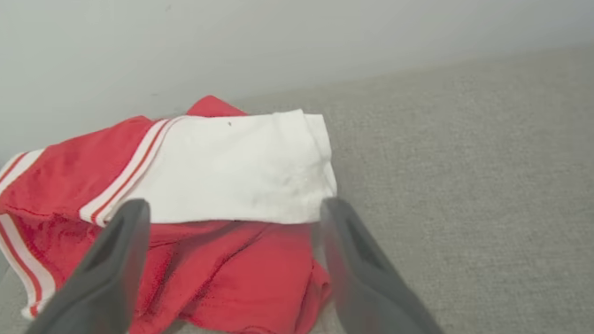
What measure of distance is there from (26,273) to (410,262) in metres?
0.227

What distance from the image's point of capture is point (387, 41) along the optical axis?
1.712 feet

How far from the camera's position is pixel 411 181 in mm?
270

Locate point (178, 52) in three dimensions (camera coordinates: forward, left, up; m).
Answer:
(0.532, 0.148, 0.143)

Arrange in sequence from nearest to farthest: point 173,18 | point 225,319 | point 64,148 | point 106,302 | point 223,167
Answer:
1. point 106,302
2. point 225,319
3. point 223,167
4. point 64,148
5. point 173,18

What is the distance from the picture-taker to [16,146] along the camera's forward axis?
63.7 cm

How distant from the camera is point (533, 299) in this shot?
201 millimetres

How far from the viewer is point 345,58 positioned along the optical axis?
53.5 cm

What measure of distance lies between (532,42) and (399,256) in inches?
15.99

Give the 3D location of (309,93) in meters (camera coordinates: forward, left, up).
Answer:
(0.400, -0.010, 0.067)

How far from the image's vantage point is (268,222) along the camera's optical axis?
23.2cm

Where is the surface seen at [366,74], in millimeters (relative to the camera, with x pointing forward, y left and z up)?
(548, -83, 113)

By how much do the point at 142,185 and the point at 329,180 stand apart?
10.7cm

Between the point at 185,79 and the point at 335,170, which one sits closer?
the point at 335,170

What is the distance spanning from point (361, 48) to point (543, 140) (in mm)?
289

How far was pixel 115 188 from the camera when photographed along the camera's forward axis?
240 mm

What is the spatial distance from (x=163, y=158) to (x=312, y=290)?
117mm

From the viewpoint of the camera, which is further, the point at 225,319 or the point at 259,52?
the point at 259,52

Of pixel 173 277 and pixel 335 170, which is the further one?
pixel 335 170

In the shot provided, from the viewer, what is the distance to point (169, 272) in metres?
0.231

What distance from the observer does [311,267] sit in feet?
0.705

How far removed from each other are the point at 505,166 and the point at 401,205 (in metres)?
0.066

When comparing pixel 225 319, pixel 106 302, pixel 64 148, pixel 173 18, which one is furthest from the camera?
pixel 173 18
